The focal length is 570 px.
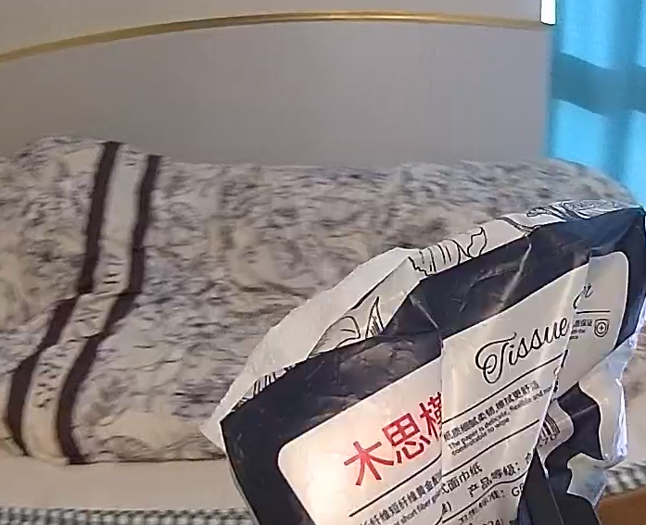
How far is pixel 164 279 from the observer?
1.014 meters

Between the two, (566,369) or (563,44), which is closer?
(566,369)

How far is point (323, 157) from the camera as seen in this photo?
140.5cm

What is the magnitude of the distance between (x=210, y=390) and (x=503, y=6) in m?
1.156

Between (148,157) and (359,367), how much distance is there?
1180 millimetres

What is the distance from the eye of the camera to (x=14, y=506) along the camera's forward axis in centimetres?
60.7

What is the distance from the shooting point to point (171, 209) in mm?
1097

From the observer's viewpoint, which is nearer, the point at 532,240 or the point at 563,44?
the point at 532,240

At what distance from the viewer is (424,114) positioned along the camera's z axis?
1.380 meters

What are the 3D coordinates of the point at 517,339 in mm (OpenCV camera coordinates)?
(35, 14, 99)

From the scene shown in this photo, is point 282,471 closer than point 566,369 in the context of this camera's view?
Yes

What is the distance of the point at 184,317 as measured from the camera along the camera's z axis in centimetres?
93.2

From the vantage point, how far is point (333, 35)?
4.338 ft

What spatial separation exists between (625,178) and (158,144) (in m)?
1.300

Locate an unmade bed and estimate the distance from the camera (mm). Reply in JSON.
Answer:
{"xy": [100, 318], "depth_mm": 895}

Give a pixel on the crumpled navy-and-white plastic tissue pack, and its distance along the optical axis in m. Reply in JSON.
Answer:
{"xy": [452, 438], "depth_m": 0.087}

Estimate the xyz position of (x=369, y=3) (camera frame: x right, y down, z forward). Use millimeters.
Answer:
(91, -637, 1301)

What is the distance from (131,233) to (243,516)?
2.031ft

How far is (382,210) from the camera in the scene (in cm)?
100.6
